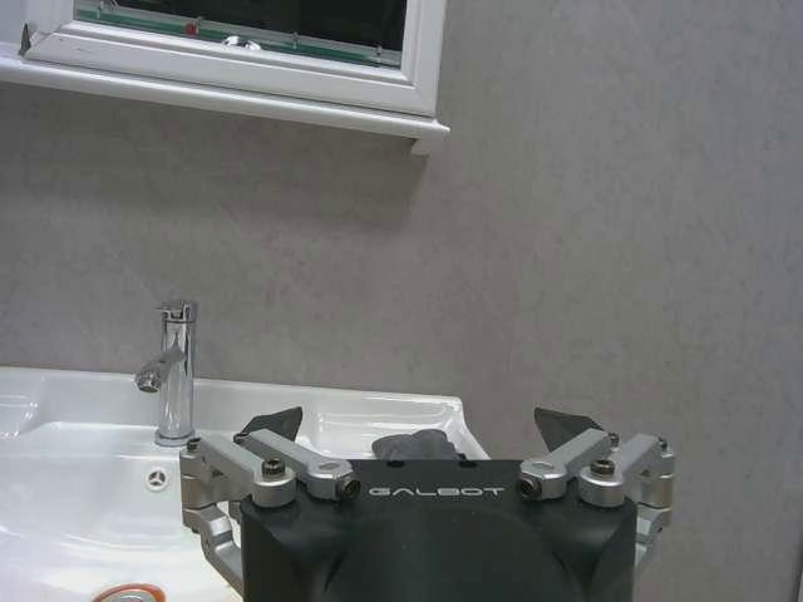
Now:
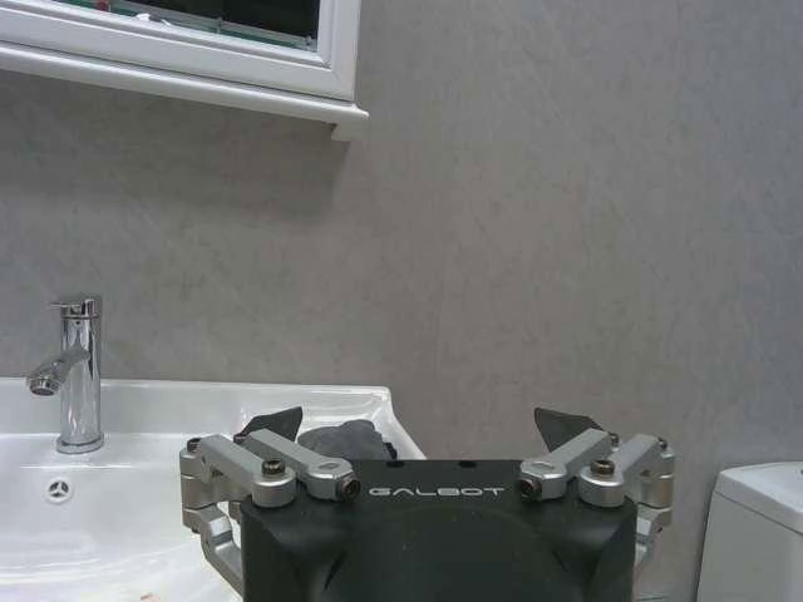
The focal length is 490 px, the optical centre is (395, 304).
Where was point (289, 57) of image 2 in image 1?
[372, 76]
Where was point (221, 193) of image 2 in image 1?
[305, 206]
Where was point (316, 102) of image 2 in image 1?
[399, 119]
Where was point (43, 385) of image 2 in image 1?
[149, 383]
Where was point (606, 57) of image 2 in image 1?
[696, 61]
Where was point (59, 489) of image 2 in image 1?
[157, 478]
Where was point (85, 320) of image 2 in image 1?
[183, 324]
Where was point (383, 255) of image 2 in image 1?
[458, 266]
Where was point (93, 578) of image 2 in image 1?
[186, 563]
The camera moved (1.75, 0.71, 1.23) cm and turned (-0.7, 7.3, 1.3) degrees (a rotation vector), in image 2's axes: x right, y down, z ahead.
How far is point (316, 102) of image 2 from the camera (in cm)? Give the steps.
Match in image 1: (399, 119)
Lens distortion: small
With the camera's turn undone = (399, 119) rotated by (0.7, -7.3, -1.3) degrees = (332, 111)
Disparity in x = 332 - 316 = 16 px
Pixels from centre = 332 - 395 = -63 px
Depth = (focal length * move right - pixels from centre * move ahead) / disparity = (490 * 1.75 - (-63) * 1.23) / 16 = (857.5 - (-77.49)) / 16 = 934.99 / 16 = 58.4 cm
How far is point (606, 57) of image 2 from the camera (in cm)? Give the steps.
Match in image 1: (696, 61)
Lens distortion: small
With the camera's turn undone = (696, 61) rotated by (0.7, -7.3, -1.3) degrees = (612, 64)
Disparity in y = 64 - 57 = 7 px, too small to triangulate
Depth: about 79.9 cm
